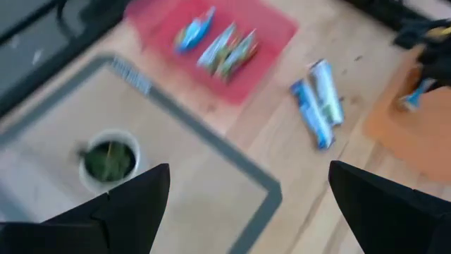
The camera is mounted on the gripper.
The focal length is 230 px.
- finger alignment to the pink tray near x=279, y=28: 8.7cm to the right, 8.8cm up
- the white pot near x=109, y=161 side-to-side offset: 15.8cm to the left
- tool tip to the pink tray near x=279, y=28 along axis: 37.4cm
